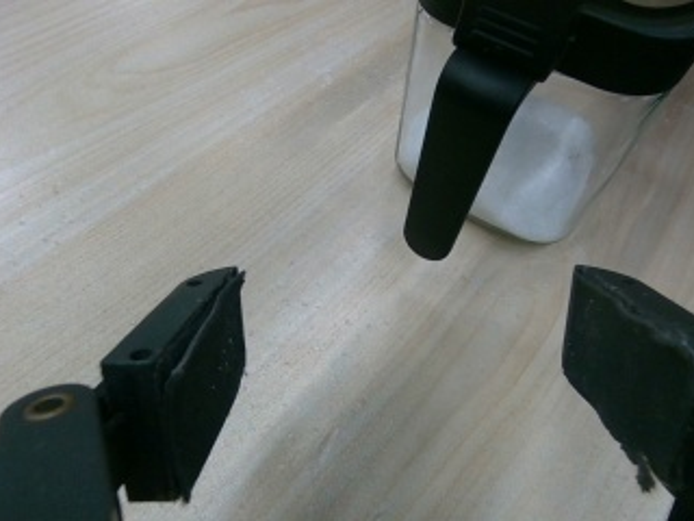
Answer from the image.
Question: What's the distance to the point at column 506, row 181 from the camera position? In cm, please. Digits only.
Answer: 14.7

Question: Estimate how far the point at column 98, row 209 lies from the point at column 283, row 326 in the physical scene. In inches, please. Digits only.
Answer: 3.2

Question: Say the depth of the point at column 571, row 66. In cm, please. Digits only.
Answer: 10.4

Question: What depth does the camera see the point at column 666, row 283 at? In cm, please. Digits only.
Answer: 16.0

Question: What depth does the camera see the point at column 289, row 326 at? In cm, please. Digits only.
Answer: 14.7

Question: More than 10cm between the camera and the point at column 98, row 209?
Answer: Yes

